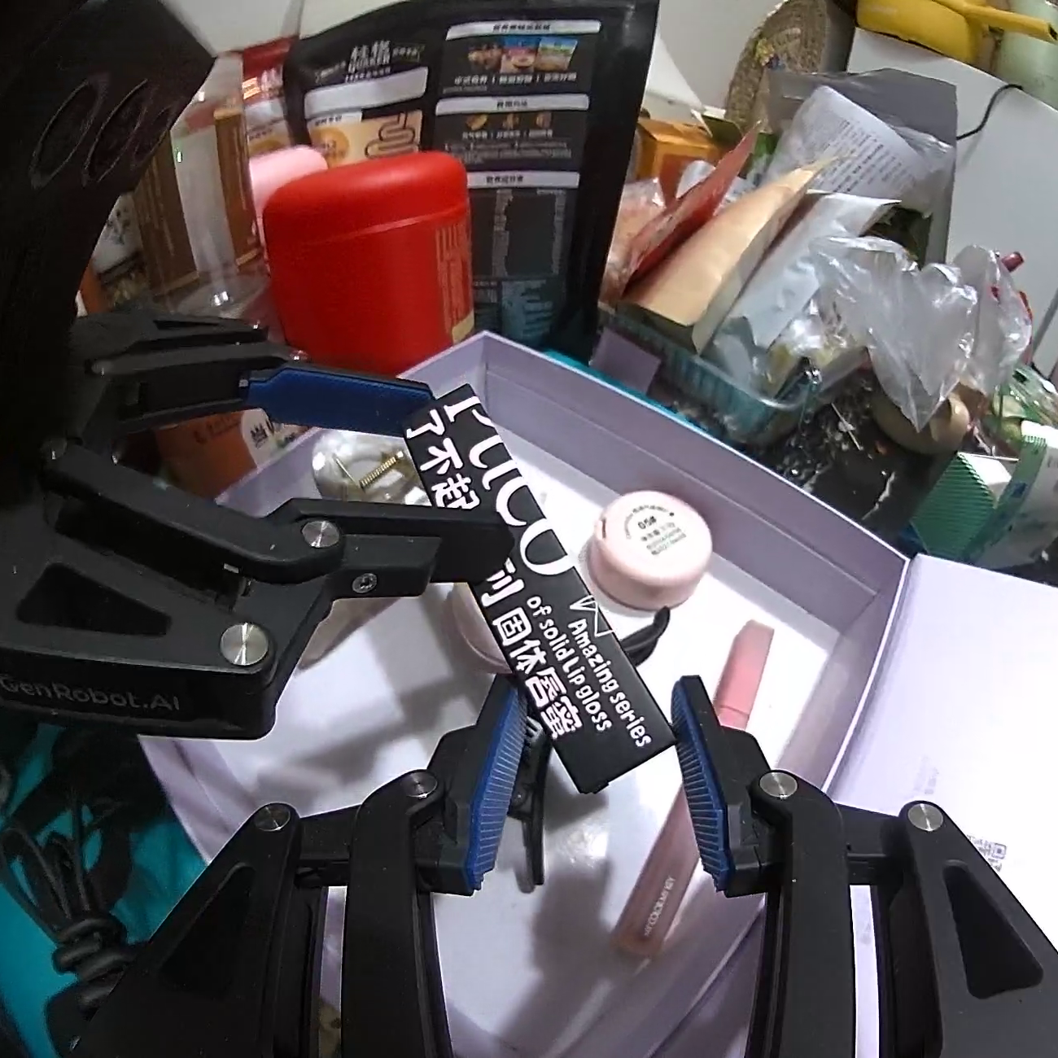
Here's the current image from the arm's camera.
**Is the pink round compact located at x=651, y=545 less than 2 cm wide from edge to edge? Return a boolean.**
false

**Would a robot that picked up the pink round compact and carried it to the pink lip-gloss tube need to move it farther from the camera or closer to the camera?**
closer

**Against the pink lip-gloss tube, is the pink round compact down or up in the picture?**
up

